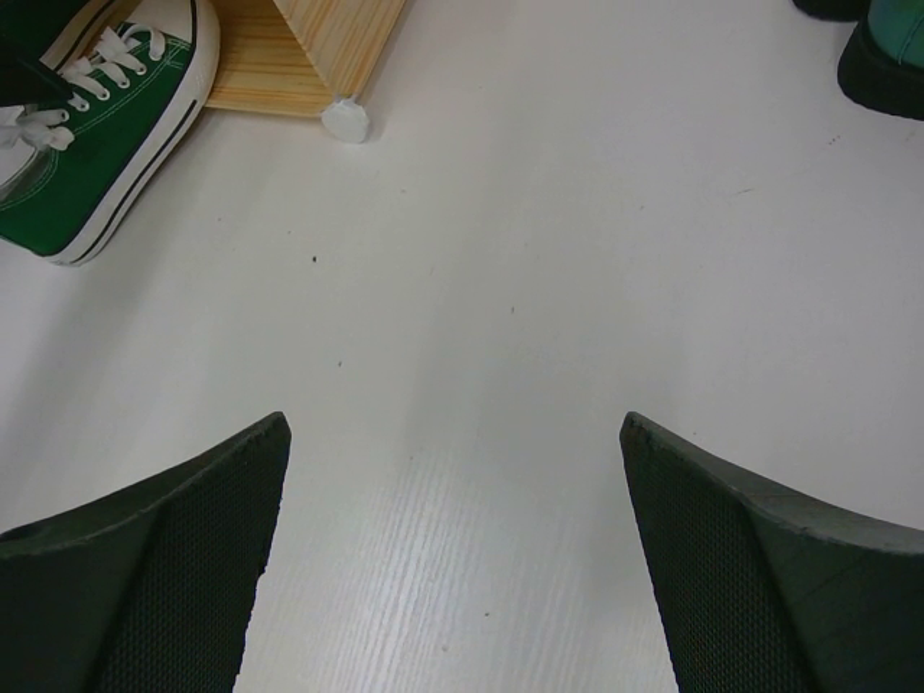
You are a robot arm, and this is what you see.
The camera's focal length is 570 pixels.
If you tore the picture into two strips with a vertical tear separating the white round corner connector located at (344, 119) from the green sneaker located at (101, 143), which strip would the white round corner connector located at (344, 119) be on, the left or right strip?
right
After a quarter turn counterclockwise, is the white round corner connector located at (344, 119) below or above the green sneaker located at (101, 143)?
above
